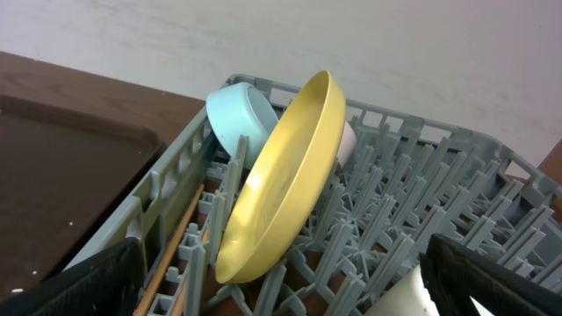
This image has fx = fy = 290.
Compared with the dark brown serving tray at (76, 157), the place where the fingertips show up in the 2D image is lower.
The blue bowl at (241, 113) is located 246 mm from the end effector's fingertips.
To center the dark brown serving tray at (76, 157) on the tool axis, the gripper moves 262 mm left and 81 mm down.
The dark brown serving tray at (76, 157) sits 376 mm from the gripper's fingertips.
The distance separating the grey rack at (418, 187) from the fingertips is 311 mm.
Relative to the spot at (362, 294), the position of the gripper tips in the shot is higher.
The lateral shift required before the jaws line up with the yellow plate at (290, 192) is 6 mm right.
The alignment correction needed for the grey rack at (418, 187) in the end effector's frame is 172 mm right and 110 mm down.
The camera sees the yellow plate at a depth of 151 mm.
